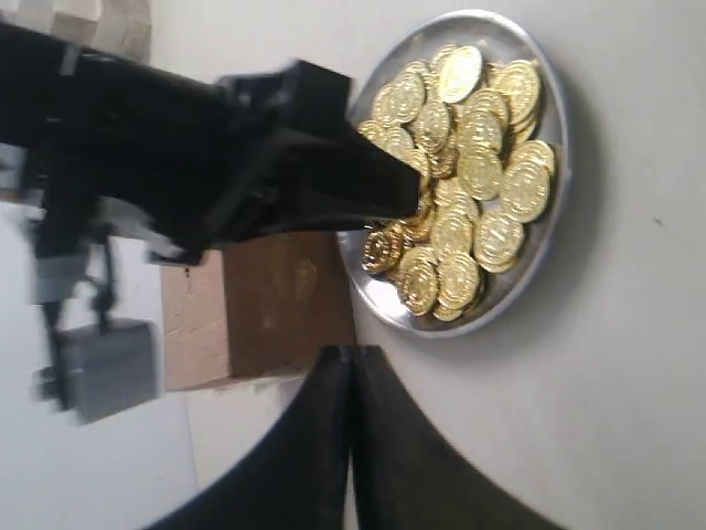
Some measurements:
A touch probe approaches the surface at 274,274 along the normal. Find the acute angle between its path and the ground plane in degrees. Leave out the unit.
0

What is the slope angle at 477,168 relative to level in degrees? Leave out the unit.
12

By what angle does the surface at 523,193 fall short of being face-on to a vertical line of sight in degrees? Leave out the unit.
7

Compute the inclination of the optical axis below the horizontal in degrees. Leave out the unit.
37

